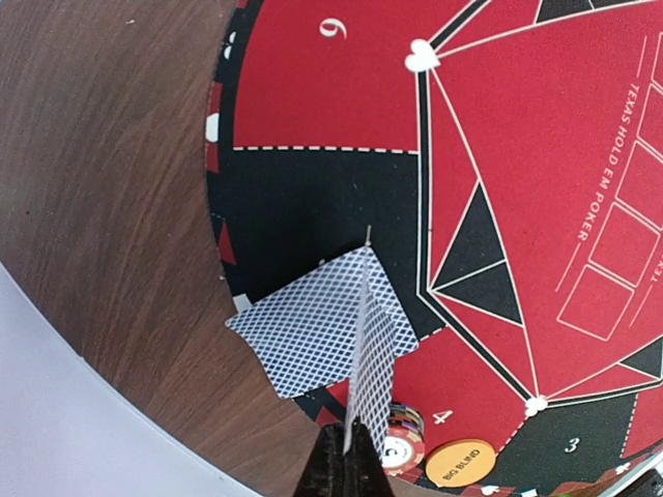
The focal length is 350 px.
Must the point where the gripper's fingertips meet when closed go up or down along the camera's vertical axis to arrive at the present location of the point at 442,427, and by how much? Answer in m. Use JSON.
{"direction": "down", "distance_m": 0.052}

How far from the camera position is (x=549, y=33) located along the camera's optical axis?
125 mm

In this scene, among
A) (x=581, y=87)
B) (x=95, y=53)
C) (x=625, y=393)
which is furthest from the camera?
(x=625, y=393)

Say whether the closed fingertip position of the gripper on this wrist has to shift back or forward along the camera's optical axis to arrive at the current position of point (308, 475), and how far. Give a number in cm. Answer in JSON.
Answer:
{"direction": "back", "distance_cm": 2.8}

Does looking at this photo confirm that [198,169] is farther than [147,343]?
No

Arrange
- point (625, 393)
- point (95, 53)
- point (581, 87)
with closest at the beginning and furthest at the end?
point (581, 87)
point (95, 53)
point (625, 393)

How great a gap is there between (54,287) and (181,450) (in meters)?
0.164

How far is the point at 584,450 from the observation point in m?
0.192

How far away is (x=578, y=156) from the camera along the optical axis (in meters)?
0.141

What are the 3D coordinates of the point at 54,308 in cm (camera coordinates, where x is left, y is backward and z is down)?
(22.8, -21.0, 3.9)

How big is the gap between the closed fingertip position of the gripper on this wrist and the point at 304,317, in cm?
8.5

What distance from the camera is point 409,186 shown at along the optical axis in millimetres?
156

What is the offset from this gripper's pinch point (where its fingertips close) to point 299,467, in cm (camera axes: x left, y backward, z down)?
(3.1, -12.7, 9.8)

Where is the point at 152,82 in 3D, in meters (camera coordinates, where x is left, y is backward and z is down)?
(0.103, -0.155, -0.097)

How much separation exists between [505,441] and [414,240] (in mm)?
153

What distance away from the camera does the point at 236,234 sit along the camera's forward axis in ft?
0.564

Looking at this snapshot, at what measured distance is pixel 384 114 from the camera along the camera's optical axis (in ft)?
0.485

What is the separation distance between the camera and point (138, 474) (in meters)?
0.208

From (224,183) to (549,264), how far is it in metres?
0.171

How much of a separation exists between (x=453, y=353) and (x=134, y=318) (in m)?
0.198

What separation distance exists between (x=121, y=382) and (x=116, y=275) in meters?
0.092

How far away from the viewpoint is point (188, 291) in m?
0.188

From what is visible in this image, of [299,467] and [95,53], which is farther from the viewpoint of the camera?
[299,467]

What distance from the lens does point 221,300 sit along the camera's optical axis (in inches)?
7.34

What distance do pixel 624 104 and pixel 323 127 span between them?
0.523ft

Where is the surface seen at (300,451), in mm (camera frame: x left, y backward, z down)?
(28, -215, 133)

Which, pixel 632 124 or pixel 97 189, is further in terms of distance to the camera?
pixel 97 189
